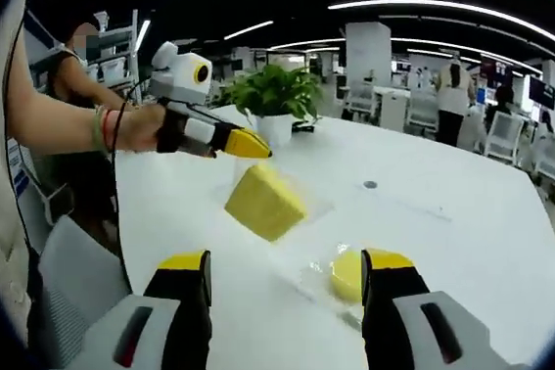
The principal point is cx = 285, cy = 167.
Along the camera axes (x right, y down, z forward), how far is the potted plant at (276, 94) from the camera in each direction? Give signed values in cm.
(-3.2, -24.7, 72.4)
